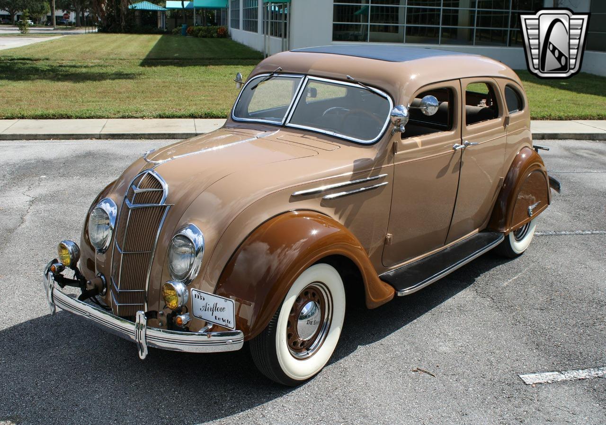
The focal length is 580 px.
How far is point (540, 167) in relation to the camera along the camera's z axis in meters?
5.54

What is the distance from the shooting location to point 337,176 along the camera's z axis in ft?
12.3

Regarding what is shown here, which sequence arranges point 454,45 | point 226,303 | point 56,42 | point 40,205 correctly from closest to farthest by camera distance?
point 226,303, point 40,205, point 454,45, point 56,42

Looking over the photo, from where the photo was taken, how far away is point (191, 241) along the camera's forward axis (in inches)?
126

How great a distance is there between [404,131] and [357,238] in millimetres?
983

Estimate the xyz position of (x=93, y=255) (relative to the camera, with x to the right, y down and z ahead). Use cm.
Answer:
(-134, 27, 373)

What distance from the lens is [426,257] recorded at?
461 centimetres

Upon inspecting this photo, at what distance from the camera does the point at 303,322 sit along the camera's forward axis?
3.55 metres

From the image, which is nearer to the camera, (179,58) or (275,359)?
(275,359)

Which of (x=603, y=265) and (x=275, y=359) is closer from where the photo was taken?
(x=275, y=359)

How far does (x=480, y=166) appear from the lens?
489 centimetres

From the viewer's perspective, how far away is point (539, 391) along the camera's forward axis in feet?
11.8

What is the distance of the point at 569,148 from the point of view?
425 inches

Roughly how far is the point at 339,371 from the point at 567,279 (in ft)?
8.71

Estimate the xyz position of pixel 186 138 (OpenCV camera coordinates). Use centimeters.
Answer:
(-211, -135, 1053)

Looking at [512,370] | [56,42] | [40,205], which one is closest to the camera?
[512,370]

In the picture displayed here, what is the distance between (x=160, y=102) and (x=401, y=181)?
408 inches

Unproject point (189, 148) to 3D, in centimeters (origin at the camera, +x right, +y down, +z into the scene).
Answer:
(-79, -45, 406)

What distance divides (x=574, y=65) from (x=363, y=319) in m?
20.9

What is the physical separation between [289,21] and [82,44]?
16331 mm

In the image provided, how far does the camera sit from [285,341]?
338 cm

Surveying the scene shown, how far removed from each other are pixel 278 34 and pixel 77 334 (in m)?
22.0

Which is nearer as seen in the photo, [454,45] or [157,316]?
[157,316]
